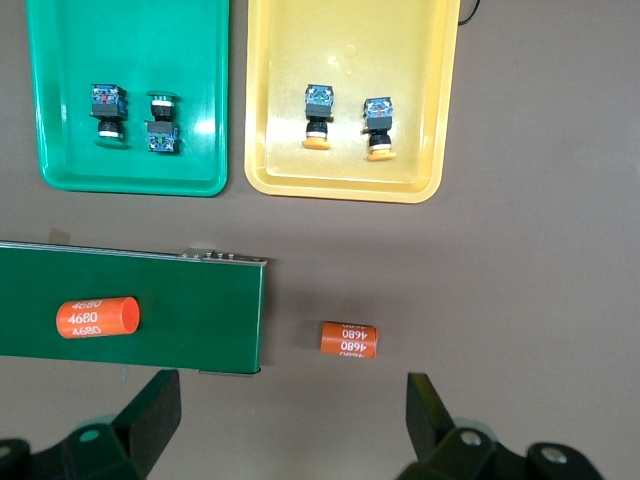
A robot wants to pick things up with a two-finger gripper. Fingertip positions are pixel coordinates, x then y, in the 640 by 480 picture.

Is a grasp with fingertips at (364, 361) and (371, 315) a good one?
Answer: Yes

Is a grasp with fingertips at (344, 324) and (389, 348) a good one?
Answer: No

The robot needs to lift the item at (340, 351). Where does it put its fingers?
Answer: [[339, 313], [350, 357]]

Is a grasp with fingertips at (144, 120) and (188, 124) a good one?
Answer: Yes

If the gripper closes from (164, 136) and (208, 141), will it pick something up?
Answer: No

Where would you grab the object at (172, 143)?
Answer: [[158, 155], [176, 91]]

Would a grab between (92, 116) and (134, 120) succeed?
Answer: Yes

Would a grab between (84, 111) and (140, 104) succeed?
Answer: Yes

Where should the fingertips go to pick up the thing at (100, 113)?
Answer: [[92, 122], [137, 101]]

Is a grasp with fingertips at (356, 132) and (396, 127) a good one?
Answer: Yes

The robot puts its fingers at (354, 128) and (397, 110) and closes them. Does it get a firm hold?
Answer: Yes

